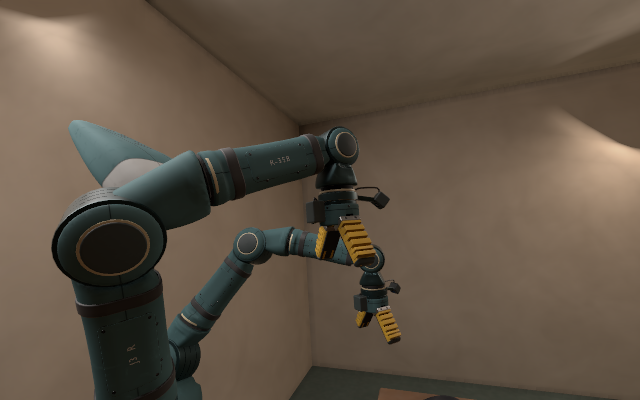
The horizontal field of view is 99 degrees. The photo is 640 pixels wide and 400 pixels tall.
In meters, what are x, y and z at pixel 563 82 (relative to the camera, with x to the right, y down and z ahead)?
(2.036, -0.982, 2.284)

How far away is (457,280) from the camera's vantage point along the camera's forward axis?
8.003 feet

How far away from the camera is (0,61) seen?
0.808 meters

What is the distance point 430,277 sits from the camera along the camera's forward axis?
251.2 centimetres

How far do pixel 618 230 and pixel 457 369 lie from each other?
168.8 centimetres

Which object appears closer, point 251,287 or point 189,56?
point 189,56

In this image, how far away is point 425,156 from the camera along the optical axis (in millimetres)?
2595

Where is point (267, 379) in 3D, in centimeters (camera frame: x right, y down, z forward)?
(-38.6, 131.9, 200.7)

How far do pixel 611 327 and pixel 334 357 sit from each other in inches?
89.16

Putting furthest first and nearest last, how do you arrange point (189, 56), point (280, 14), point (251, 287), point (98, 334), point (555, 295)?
point (555, 295), point (251, 287), point (189, 56), point (280, 14), point (98, 334)

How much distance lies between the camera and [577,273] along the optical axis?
7.122 ft

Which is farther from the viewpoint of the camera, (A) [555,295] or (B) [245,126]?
(A) [555,295]

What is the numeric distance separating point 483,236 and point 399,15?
189.3 centimetres

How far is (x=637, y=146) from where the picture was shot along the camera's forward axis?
210.5 centimetres

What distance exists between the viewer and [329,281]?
281.5 centimetres

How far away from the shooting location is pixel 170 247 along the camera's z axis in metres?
1.312

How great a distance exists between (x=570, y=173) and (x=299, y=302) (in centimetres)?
258.5

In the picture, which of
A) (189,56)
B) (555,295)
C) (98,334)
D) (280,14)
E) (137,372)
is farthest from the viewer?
(555,295)

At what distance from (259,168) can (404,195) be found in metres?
2.427

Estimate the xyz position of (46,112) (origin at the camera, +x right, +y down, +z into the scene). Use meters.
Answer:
(-0.902, -0.289, 0.901)

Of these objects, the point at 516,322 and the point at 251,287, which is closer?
the point at 251,287

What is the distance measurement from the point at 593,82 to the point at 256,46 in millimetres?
2667

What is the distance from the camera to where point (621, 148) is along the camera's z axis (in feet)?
7.003
